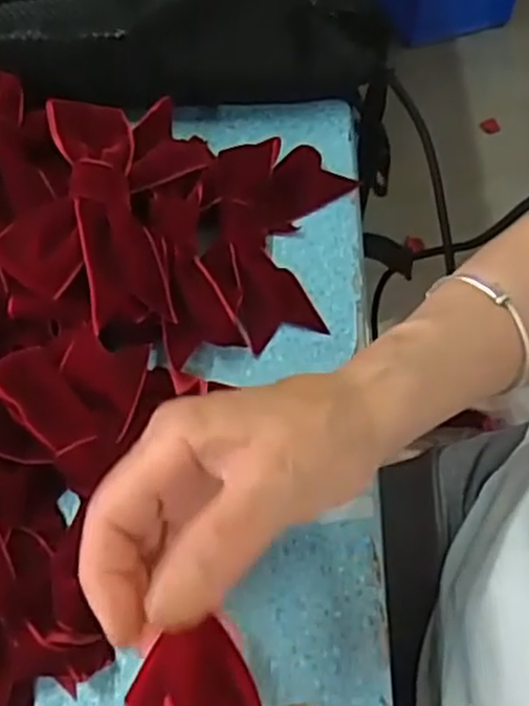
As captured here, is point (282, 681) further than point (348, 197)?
No

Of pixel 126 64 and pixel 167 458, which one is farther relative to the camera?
pixel 126 64

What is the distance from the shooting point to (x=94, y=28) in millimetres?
422

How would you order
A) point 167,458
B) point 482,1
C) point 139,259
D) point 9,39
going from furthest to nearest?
point 482,1 > point 9,39 > point 139,259 > point 167,458

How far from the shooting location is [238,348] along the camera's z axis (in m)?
0.394

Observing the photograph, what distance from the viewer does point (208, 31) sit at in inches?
17.05

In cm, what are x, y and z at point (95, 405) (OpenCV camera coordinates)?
(-7.6, 2.4, 35.2)

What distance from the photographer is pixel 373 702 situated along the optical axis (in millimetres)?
319

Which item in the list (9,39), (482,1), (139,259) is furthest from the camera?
(482,1)

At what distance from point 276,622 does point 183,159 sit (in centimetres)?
23.5

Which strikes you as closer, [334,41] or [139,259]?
[139,259]

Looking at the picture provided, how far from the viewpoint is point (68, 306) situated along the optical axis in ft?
1.156

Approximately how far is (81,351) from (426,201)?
98.9cm

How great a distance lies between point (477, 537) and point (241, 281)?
18.2 centimetres

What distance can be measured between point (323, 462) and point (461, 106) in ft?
4.333

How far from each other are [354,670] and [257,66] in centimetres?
32.9

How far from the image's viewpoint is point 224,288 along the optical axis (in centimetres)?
39.7

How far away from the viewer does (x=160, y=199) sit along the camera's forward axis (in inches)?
15.29

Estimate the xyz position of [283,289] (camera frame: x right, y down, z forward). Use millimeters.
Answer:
(10, -34, 406)

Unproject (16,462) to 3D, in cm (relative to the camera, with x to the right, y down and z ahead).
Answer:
(-10.9, 4.8, 34.1)

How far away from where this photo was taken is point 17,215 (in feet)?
1.170

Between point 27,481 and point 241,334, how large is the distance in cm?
12.2

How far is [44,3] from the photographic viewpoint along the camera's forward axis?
1.382 feet
